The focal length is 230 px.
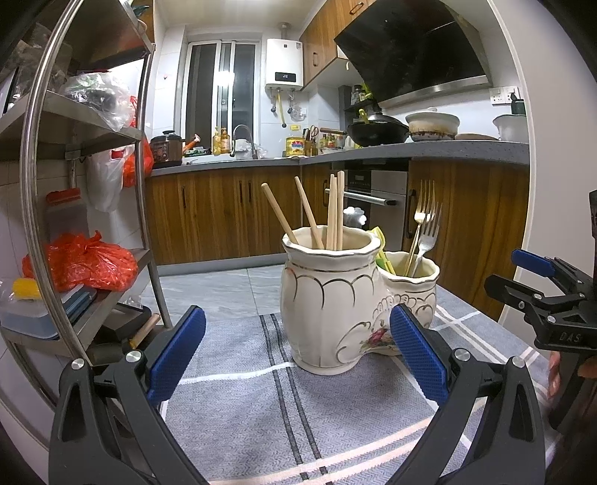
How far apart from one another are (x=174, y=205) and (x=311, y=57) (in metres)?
1.648

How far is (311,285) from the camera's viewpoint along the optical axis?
17.1 cm

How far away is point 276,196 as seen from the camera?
1.587m

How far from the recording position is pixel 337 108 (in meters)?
1.798

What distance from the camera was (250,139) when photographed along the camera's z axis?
6.267 ft

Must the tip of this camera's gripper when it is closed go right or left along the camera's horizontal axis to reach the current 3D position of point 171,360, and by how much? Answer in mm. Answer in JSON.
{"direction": "left", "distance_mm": 47}

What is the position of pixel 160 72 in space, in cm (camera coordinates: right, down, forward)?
(-120.6, -153.6, 134.2)

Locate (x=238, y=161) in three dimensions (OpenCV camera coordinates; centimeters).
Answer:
(-37.9, -55.6, 143.3)

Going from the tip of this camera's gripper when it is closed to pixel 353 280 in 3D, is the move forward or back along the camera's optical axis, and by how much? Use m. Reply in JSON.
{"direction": "forward", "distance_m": 0.037}

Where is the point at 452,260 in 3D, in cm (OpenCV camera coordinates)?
(40.4, 3.9, 49.5)

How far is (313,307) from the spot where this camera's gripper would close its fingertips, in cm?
4.5

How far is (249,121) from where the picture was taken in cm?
197.1

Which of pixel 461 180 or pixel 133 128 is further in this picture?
pixel 133 128

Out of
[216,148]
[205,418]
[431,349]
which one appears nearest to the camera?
[431,349]

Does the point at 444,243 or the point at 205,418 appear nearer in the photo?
the point at 205,418

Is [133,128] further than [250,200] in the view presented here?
No

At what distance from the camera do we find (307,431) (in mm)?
140

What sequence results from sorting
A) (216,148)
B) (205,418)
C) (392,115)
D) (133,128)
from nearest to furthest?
(205,418) → (133,128) → (392,115) → (216,148)

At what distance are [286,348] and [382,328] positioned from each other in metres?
0.109

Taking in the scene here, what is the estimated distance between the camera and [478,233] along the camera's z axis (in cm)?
40.5

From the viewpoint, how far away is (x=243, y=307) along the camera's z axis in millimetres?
1199

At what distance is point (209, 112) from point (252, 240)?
1.368 meters

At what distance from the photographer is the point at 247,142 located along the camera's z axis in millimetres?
1877

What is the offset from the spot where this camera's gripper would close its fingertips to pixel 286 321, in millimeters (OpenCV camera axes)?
(-8, 33, 66)

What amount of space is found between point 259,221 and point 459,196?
1.325 m

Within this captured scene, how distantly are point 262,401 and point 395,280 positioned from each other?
163 millimetres

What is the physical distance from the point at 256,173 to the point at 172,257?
0.852m
